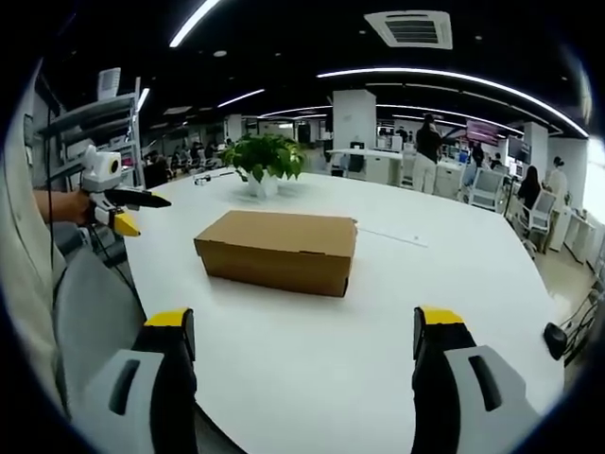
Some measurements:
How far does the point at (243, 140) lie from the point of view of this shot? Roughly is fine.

approximately 75 centimetres

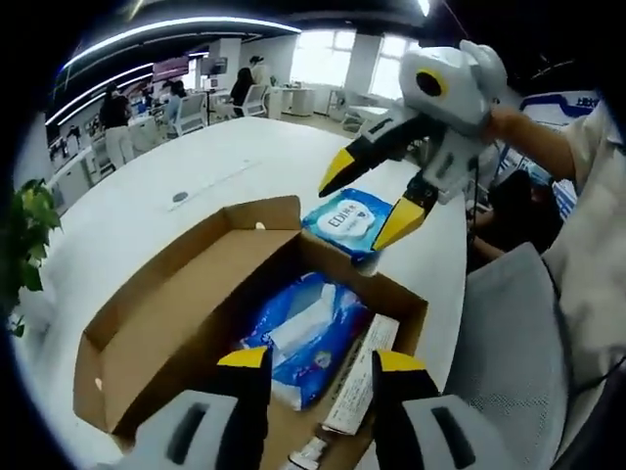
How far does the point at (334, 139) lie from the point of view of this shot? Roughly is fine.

approximately 73 centimetres

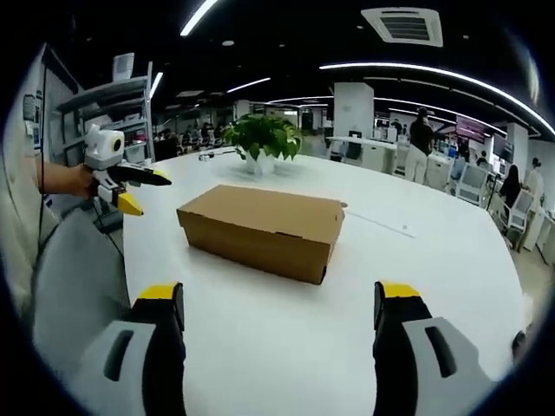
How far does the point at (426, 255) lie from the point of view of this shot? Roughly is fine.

approximately 31 centimetres

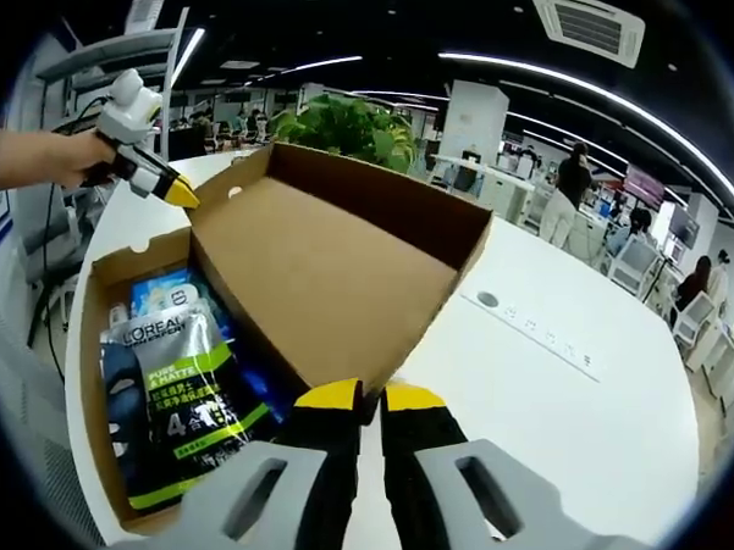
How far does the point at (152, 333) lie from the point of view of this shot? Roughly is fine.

approximately 15 centimetres

